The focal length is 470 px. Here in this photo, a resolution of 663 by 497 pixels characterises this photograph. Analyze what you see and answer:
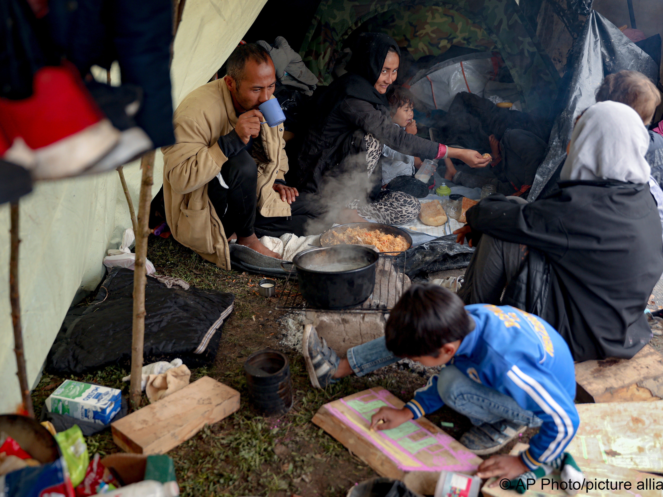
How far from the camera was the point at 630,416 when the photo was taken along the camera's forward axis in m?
1.95

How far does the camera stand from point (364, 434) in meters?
1.85

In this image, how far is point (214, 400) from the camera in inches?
80.6

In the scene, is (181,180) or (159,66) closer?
(159,66)

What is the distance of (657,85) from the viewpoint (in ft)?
14.0

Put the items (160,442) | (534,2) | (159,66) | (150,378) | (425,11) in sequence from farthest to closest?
(425,11) → (534,2) → (150,378) → (160,442) → (159,66)

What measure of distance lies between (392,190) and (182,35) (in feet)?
7.49

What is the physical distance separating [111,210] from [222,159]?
94 centimetres

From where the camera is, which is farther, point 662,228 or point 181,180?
point 181,180

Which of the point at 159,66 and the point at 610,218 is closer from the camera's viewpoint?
the point at 159,66

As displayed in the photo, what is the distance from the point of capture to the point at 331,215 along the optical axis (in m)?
4.06

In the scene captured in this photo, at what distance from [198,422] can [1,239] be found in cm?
105

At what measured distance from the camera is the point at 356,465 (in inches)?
72.5

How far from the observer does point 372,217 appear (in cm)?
415

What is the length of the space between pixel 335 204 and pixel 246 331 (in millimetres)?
1731

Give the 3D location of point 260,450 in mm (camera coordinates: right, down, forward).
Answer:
(-291, 820, 1897)

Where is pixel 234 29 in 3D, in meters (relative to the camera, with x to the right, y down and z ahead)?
(-0.75, -1.69, 3.59)

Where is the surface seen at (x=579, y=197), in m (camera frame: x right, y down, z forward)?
(1.06, -0.22, 2.02)

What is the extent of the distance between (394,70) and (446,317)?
2932 mm

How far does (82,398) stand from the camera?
6.51 feet

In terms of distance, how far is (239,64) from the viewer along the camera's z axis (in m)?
3.04

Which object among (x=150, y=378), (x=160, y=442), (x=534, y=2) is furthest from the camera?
(x=534, y=2)

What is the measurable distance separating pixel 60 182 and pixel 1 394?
1.13 meters
